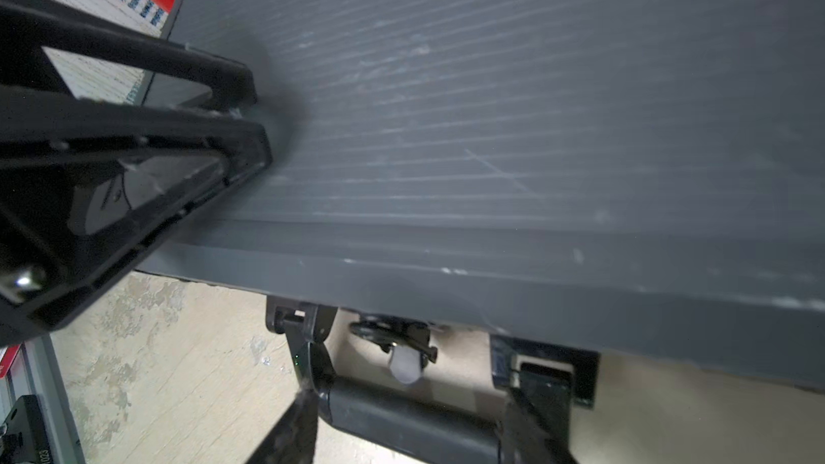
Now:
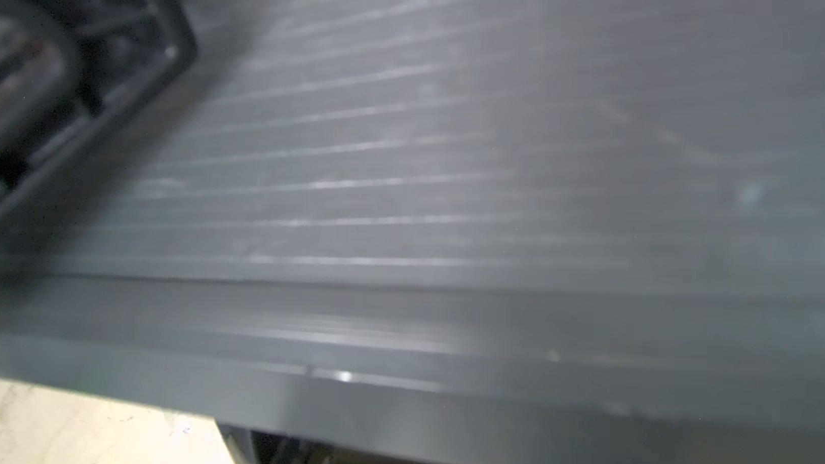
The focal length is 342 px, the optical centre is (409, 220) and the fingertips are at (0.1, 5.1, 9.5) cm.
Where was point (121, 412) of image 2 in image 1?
[225, 346]
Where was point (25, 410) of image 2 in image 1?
[163, 339]
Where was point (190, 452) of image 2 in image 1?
[266, 377]
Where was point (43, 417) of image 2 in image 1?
[175, 346]
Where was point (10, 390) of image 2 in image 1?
[156, 326]
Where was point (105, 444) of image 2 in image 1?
[212, 368]
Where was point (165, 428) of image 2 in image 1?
[252, 360]
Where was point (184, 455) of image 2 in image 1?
[262, 379]
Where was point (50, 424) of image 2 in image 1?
[179, 351]
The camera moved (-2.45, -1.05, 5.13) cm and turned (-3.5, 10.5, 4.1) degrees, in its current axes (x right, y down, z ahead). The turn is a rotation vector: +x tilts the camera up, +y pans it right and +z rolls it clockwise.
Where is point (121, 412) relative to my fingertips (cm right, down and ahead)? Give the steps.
Same point in image 1: (225, 346)
Lens distortion: small
Without the rotation = (225, 346) rotated by (3.5, -10.5, -4.1) degrees = (150, 353)
Disparity in y = 353 - 412 = -59 px
Pixels from centre = 353 - 220 = 133 px
Depth = (focal length * move down - pixels from centre * move ahead) / disparity = (342 * (-1.05) - 133 * 5.13) / (-59) = (-359.1 - 682.29) / (-59) = -1041.39 / (-59) = 17.7 cm
Right of the camera ≈ -15.0 cm
Down from the camera ≈ 9.3 cm
From the fingertips = (right, down, depth) - fingertips = (-15.0, 9.3, 17.7) - (0.1, 5.1, 9.5) = (-15.1, 4.2, 8.2) cm
If I closed now, would that point be between the fingertips? no
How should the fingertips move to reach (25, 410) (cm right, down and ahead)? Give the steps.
Same point in image 1: (163, 339)
Lens distortion: small
Without the rotation = (163, 339) rotated by (3.5, -10.5, -4.1) degrees = (70, 356)
Disparity in y = 356 - 410 = -54 px
Pixels from centre = 356 - 220 = 136 px
Depth = (focal length * move down - pixels from centre * move ahead) / disparity = (342 * (-1.05) - 136 * 5.13) / (-54) = (-359.1 - 697.68) / (-54) = -1056.78 / (-54) = 19.6 cm
Right of the camera ≈ -22.2 cm
Down from the camera ≈ 10.2 cm
From the fingertips = (right, down, depth) - fingertips = (-22.2, 10.2, 19.6) - (0.1, 5.1, 9.5) = (-22.3, 5.1, 10.1) cm
If I closed now, would that point be between the fingertips? no
